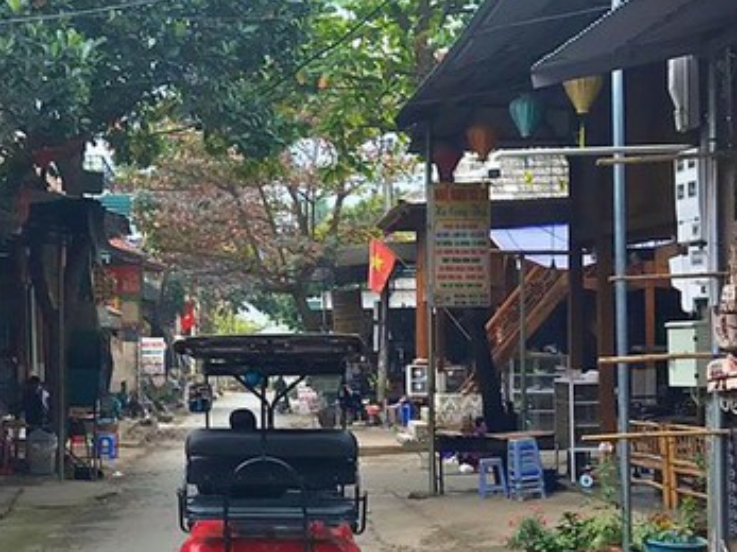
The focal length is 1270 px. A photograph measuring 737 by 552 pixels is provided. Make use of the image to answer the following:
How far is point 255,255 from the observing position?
37.0 metres

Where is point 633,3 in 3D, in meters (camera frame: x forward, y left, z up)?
(8.65, -1.73, 1.78)

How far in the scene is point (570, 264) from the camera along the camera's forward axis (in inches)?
780

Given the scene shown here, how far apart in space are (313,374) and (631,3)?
475cm

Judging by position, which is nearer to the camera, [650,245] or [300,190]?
[650,245]

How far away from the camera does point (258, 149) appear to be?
17998mm

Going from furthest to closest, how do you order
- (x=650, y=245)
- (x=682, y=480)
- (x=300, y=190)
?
1. (x=300, y=190)
2. (x=650, y=245)
3. (x=682, y=480)

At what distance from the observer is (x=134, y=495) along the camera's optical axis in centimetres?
2058

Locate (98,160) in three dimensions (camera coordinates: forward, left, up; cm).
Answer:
(2866, 612, 263)

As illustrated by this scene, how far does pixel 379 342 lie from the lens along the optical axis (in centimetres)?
3745

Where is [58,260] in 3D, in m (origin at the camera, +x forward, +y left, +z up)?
(25.33, 6.27, 0.33)

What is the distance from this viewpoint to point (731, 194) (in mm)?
10292

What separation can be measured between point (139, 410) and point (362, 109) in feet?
73.1

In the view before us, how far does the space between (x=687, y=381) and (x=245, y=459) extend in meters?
3.74

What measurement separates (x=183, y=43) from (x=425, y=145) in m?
4.66

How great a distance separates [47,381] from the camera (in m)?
25.4

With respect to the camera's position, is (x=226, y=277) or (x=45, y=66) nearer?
(x=45, y=66)

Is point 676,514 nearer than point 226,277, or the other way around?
point 676,514

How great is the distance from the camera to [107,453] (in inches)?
989

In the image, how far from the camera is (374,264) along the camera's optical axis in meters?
30.6

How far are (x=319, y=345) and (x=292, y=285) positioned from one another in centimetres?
2659

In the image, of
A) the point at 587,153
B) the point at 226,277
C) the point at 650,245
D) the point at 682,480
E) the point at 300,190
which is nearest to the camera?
the point at 587,153

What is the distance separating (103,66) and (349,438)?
7.54 meters
